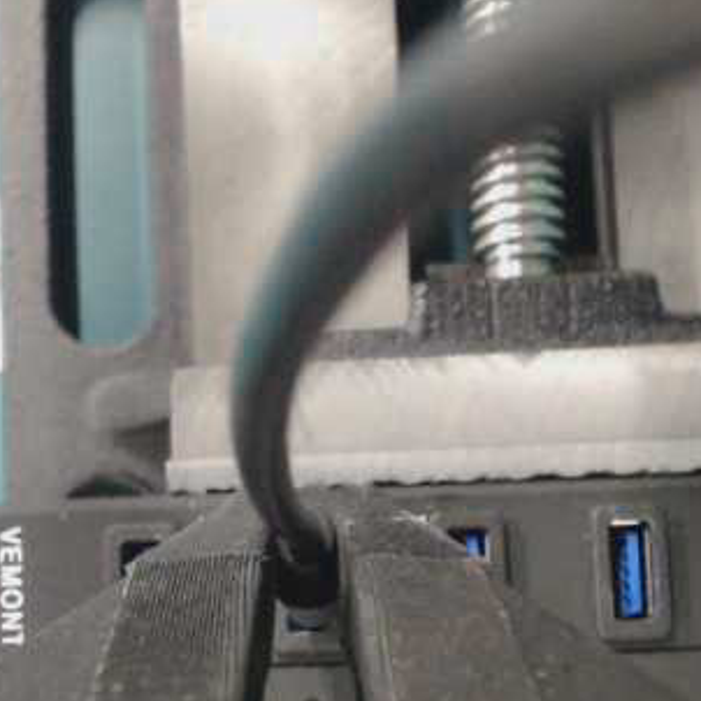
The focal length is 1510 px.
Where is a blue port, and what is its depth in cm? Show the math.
Position in the image: (630, 532)
Endpoints: (627, 520), (634, 617)
Apparent span = √((634 − 627)² + (617 − 520)²) = 97 px
Actual span ≈ 1.3 cm
Depth = focal length × actual span / apparent span = 1510 × 1.3 / 97 = 20.2 cm
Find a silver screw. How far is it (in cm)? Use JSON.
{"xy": [516, 200], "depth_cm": 21.1}
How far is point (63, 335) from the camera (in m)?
0.244
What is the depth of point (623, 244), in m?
0.226
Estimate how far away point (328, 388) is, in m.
0.197
